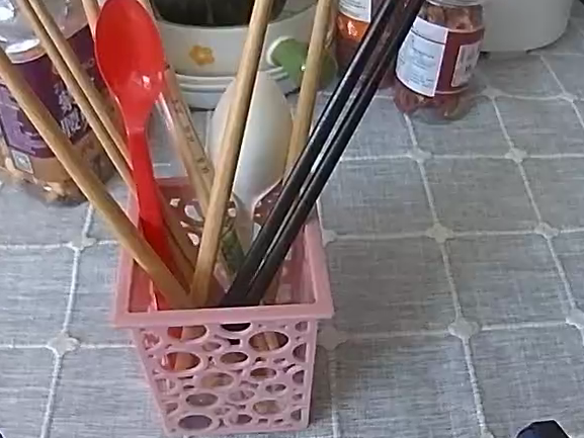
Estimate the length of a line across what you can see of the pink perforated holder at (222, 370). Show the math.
True size ≈ 7.3 cm
Edge pixels: (138, 354), (326, 319)
Size in pixels = √((326 - 138)² + (354 - 319)²) = 191 px
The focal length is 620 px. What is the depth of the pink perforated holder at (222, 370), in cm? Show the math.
Depth = focal length · true size / size in pixels = 620 · 7.3 / 191 = 23.7 cm
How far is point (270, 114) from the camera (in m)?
0.25
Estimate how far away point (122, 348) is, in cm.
32.4
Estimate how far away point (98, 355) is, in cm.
32.1
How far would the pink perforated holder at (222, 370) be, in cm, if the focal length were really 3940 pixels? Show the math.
Depth = focal length · true size / size in pixels = 3940 · 7.3 / 191 = 150.6 cm
